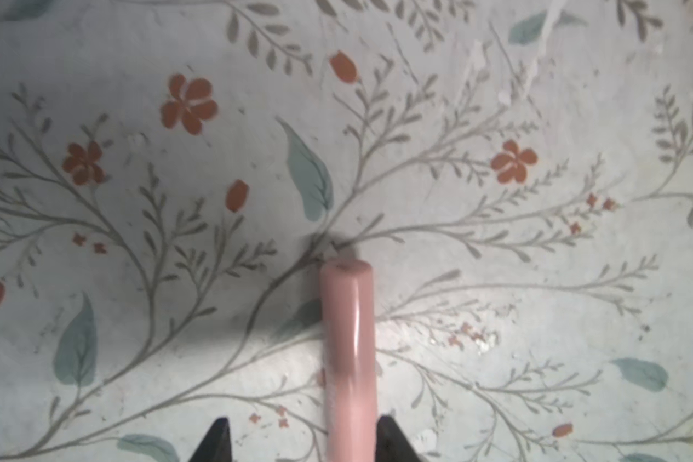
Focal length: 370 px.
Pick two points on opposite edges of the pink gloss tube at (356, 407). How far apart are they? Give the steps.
Physical size ~ 1.6 cm
Edges: (329, 408), (376, 407)
Size in the image = sqrt((376 - 329)**2 + (408 - 407)**2) = 47 px
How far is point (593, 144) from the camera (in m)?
0.119
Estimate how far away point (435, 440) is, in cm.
13.8
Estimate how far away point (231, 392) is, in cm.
12.9
